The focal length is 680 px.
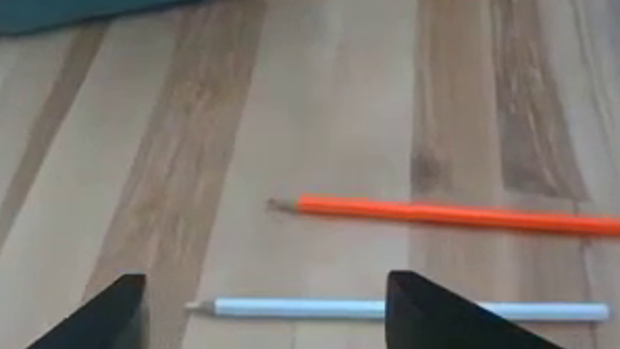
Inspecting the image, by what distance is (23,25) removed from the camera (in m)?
0.37

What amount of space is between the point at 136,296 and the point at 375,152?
0.26 metres

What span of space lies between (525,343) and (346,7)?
361 millimetres

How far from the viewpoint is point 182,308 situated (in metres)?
0.28

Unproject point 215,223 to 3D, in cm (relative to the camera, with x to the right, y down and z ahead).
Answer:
(-4.4, 2.3, 30.9)

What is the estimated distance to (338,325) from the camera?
28.4cm

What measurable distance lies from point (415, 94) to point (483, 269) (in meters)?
0.11

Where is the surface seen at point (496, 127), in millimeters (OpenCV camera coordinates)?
(94, -24, 368)

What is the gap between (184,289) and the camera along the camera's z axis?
28.5cm

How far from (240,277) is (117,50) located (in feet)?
0.54

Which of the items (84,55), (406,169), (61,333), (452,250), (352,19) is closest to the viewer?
(61,333)

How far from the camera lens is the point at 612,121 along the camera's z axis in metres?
0.38

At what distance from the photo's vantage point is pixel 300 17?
0.41 m

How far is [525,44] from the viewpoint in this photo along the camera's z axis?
41.4 centimetres

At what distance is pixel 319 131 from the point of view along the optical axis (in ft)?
1.16

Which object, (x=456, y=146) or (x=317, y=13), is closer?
(x=456, y=146)

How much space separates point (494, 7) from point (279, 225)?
0.708ft

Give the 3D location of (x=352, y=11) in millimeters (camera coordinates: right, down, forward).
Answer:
(24, -99, 420)

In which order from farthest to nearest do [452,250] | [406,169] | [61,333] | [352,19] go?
[352,19]
[406,169]
[452,250]
[61,333]

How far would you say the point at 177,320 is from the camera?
275 mm

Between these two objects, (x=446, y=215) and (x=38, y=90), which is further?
(x=38, y=90)

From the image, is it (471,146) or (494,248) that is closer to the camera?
(494,248)

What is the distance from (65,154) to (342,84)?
0.504ft
